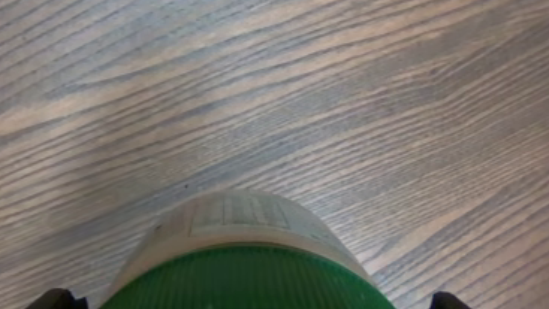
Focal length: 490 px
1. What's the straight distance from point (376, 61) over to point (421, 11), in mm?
Approximately 40 mm
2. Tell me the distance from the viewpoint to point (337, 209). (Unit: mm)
Approximately 304 mm
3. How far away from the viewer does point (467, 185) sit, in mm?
Approximately 320 mm
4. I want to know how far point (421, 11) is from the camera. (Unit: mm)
Approximately 294 mm
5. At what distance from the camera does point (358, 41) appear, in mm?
Approximately 289 mm
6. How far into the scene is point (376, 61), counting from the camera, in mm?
Approximately 293 mm
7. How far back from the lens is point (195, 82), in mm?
Approximately 273 mm
